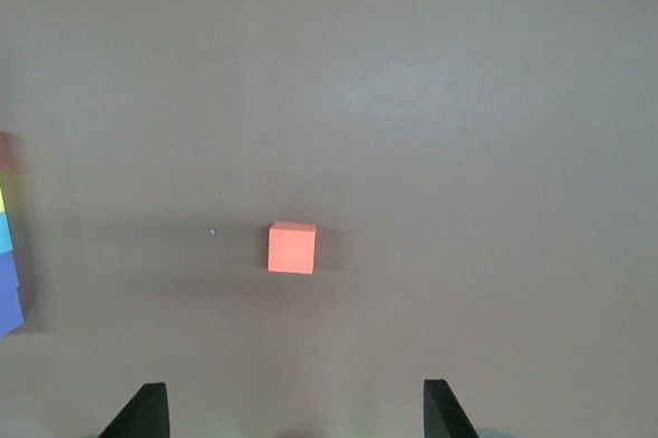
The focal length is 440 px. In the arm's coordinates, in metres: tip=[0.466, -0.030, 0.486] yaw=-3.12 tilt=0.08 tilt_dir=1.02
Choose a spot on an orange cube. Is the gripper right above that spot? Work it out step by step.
Orange cube: at (291, 239)
Spot straight below the gripper: (327, 211)
Offset right in the picture ≈ -0.049 m
Offset up in the picture ≈ -0.030 m
Picture right, in the arm's axes = (cos(yaw), sin(yaw)) = (cos(-3.12), sin(-3.12)) = (-1.000, -0.022)
Picture up, in the arm's axes = (-sin(yaw), cos(yaw)) = (0.022, -1.000)
Move = offset right · picture right + offset up · picture up = -0.049 · (-1.000, -0.022) + (-0.030) · (0.022, -1.000) = (0.048, 0.031) m
Goal = tip + move = (0.466, -0.030) + (0.048, 0.031) = (0.514, 0.001) m
Length of the move = √(0.048² + 0.031²) = 0.057 m
Lined up (within 0.02 m)? 0.057 ≥ 0.02, so no
